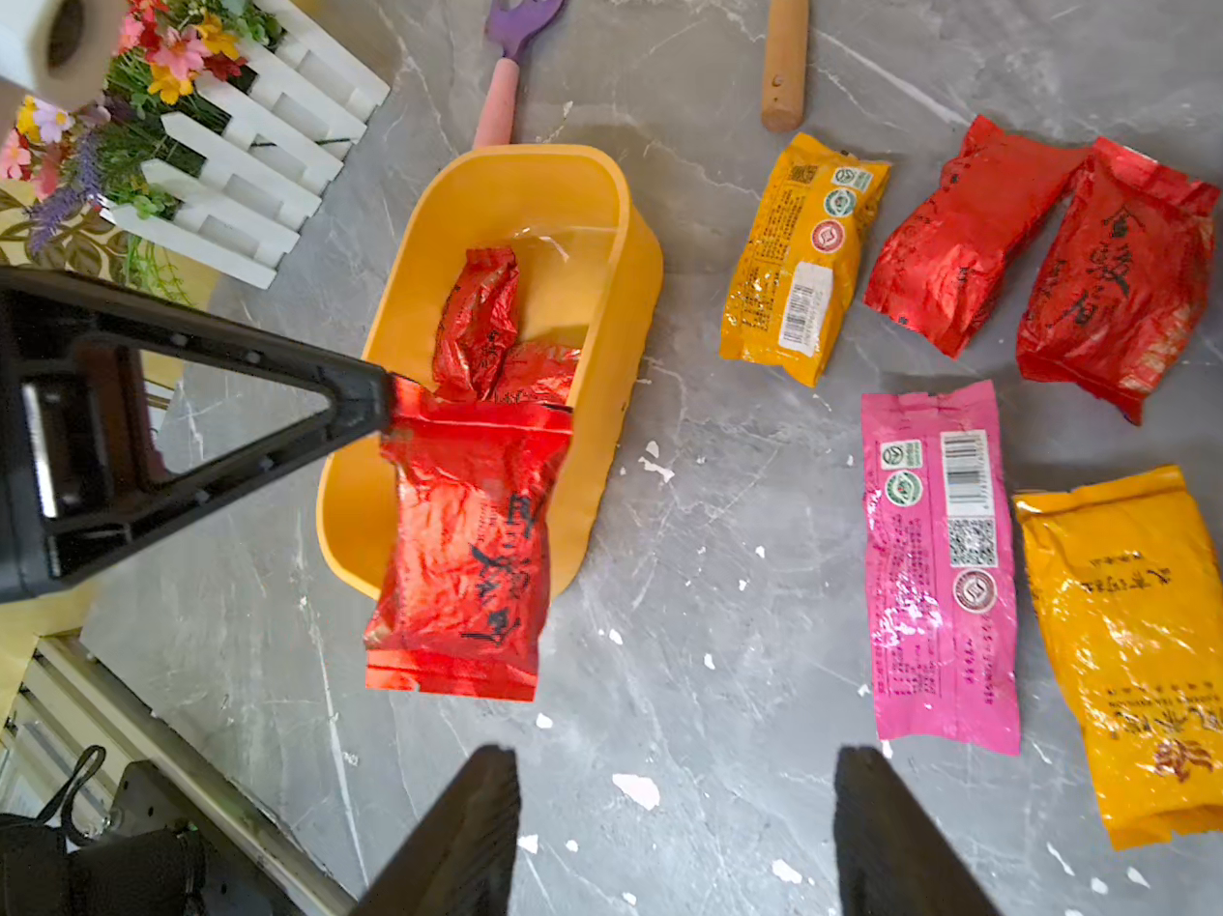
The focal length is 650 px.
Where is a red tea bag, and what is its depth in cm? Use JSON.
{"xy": [937, 278], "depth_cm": 29.2}
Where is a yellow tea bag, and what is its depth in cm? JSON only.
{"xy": [1143, 637], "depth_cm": 21.9}
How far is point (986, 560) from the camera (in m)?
0.248
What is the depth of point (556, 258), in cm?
42.4
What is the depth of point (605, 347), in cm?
33.0
